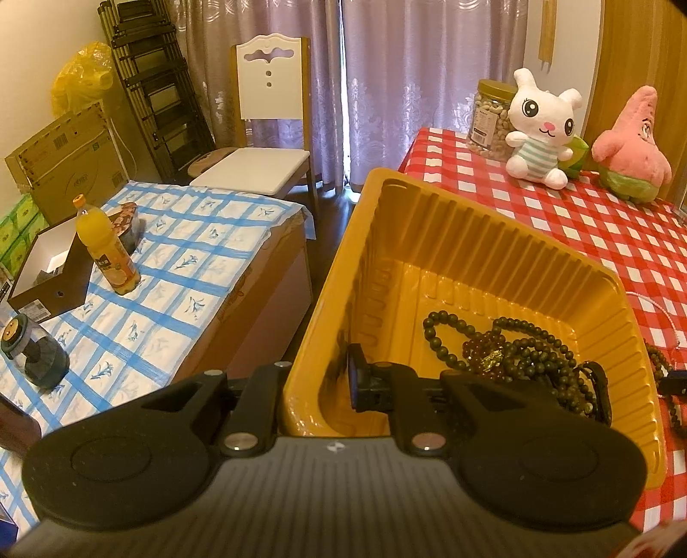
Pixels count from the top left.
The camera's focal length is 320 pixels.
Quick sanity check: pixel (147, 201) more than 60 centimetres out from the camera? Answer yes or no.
yes

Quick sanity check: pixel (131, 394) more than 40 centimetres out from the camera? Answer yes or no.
yes

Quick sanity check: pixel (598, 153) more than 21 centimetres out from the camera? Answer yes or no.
yes

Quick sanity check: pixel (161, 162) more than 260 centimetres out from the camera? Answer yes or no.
no

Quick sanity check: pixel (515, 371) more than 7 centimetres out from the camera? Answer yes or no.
yes

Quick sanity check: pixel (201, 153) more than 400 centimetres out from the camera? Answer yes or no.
no

